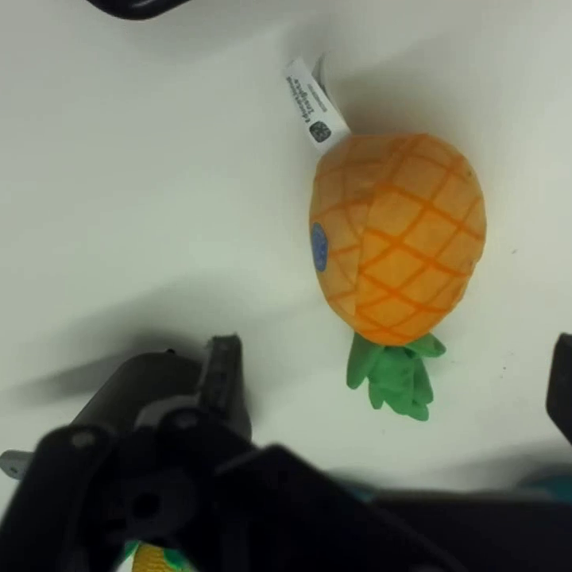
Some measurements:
In pixel coordinates with the origin at the top-left and y increasing downward, which has the larger y value: the pineapple or the white tag seen at (318, 103)?
A. the pineapple
B. the white tag
A
Could the gripper sweep through the whole right half of the photo and hit the pineapple?
A. no
B. yes
B
